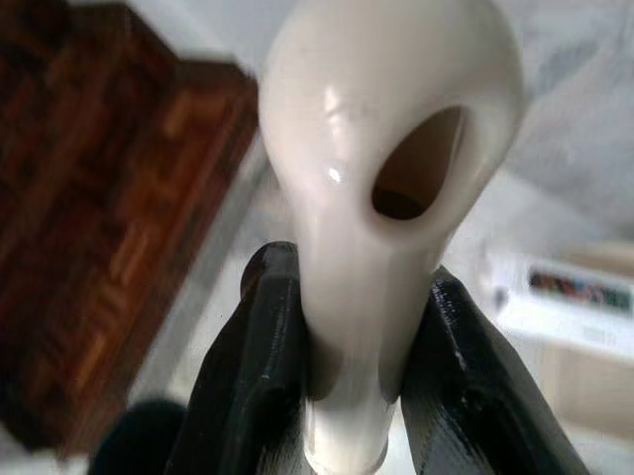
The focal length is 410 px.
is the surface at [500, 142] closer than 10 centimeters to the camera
yep
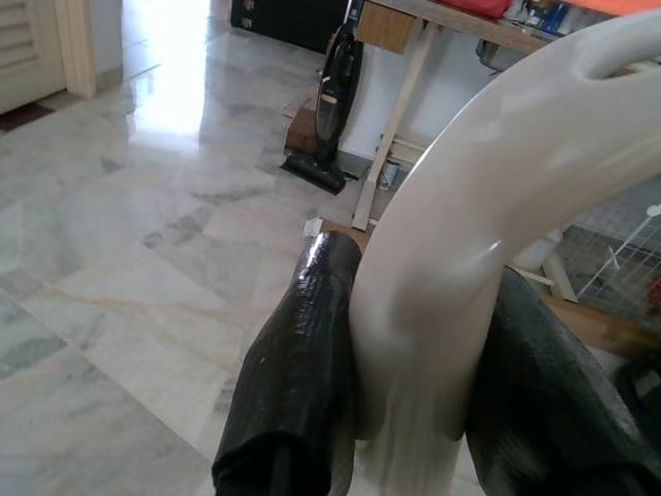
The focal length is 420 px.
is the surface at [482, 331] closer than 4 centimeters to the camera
nope
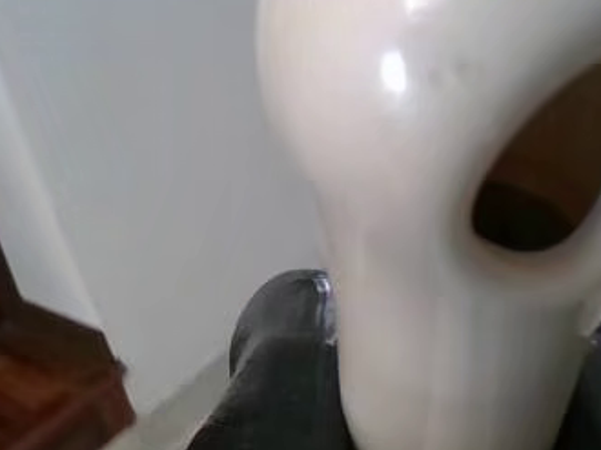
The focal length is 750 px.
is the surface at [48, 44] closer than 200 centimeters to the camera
yep
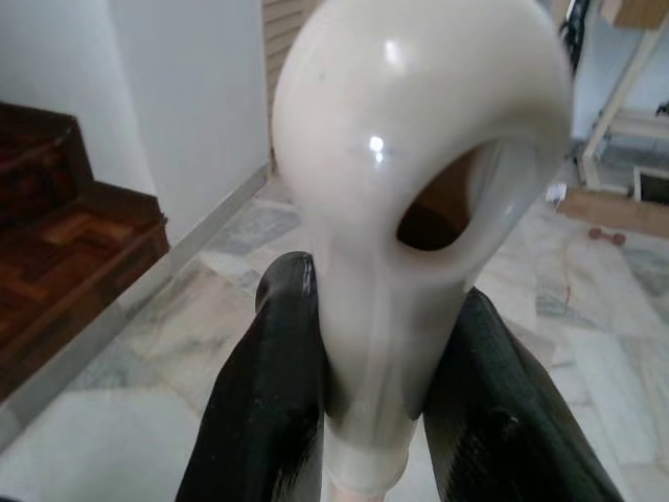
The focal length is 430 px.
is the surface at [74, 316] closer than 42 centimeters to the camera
nope
